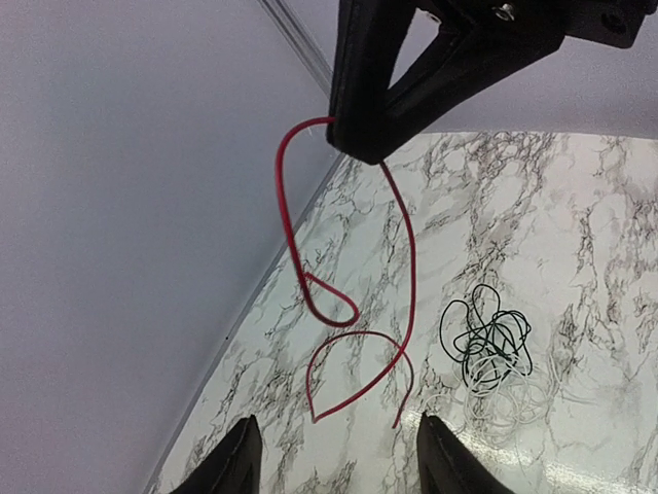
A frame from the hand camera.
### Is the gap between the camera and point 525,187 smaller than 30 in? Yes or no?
yes

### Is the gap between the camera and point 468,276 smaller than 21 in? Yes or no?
yes

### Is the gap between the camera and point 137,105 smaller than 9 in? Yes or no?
no

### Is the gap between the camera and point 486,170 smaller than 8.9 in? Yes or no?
no

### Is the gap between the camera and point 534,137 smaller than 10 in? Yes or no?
no

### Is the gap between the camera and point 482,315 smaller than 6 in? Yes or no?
no

